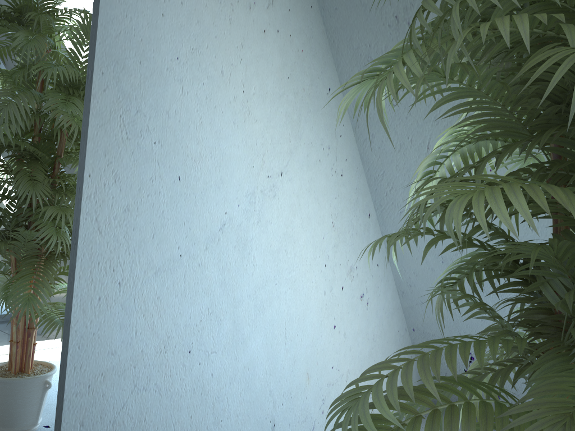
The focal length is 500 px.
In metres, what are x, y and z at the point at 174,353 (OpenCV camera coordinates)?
(-0.33, 0.40, 1.45)

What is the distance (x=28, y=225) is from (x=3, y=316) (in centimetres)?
21

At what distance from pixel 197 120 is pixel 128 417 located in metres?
0.85

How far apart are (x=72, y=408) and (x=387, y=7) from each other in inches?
62.9

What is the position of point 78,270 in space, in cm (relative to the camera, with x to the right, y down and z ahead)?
(-51, 13, 121)

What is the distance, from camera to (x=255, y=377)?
1.73m

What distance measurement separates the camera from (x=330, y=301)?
2.07 metres

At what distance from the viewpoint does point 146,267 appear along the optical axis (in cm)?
136

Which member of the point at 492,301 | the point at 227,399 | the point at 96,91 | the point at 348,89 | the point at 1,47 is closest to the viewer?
the point at 1,47

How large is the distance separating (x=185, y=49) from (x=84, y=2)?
0.99 ft

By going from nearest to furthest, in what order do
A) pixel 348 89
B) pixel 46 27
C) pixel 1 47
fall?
1. pixel 1 47
2. pixel 46 27
3. pixel 348 89

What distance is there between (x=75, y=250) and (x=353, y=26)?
1.29 meters

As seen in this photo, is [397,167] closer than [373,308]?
Yes

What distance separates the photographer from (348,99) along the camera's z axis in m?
1.10

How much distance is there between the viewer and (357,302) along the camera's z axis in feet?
7.36

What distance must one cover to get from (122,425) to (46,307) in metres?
0.40

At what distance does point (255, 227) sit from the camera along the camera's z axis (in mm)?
1697

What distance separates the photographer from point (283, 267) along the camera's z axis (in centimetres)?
182

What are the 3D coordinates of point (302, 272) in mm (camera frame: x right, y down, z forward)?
(57, 219, 1915)

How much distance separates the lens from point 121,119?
1.29 metres

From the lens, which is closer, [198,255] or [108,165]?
[108,165]

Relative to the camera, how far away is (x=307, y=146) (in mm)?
1904
